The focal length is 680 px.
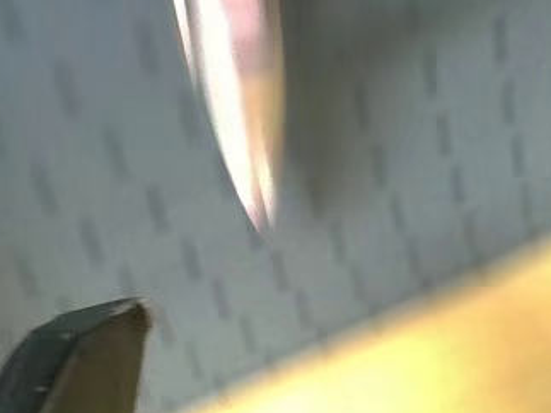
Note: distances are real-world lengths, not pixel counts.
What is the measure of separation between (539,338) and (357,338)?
0.08 metres

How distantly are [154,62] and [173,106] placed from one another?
0.052 ft

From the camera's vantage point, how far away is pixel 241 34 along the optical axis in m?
0.16

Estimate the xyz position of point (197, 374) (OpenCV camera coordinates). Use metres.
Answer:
(-0.034, 0.074, 0.290)

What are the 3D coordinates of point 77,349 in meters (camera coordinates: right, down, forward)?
(-0.023, 0.017, 0.079)

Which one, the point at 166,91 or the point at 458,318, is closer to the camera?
the point at 166,91

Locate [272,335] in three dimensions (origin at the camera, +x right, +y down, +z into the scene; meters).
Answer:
(-0.002, 0.055, 0.284)

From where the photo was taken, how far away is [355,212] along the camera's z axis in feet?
0.82

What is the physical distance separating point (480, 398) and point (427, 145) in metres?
0.10

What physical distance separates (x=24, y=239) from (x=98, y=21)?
82 millimetres

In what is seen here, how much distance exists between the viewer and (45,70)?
19.2 centimetres

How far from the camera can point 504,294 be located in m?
0.27

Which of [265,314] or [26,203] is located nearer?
[26,203]

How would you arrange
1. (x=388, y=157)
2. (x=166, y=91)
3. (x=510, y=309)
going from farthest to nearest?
1. (x=510, y=309)
2. (x=388, y=157)
3. (x=166, y=91)

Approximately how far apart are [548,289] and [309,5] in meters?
0.15

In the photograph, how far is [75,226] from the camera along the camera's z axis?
0.23 meters

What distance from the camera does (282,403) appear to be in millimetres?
282

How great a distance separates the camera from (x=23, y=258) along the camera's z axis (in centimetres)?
23.3

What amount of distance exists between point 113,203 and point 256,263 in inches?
2.33

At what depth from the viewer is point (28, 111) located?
0.654ft

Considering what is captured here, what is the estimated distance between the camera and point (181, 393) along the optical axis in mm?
296

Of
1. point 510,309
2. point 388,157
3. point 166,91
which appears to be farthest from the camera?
point 510,309

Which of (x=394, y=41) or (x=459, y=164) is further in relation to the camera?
(x=459, y=164)
